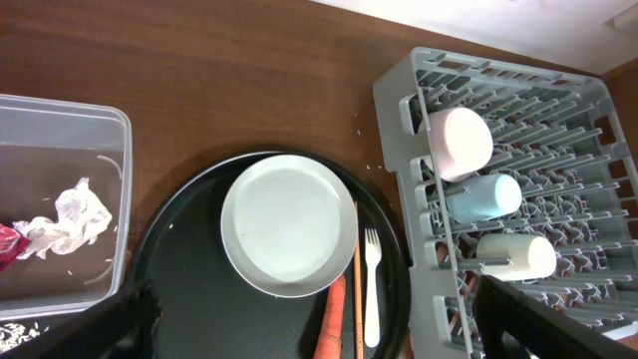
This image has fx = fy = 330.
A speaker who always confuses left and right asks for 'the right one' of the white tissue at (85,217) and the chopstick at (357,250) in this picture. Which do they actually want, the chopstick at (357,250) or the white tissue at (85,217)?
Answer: The white tissue.
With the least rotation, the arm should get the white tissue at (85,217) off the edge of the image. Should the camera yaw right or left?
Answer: Right.
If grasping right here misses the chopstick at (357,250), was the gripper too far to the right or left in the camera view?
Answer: Left.
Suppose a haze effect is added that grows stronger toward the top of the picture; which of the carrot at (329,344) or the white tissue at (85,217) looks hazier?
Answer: The white tissue.
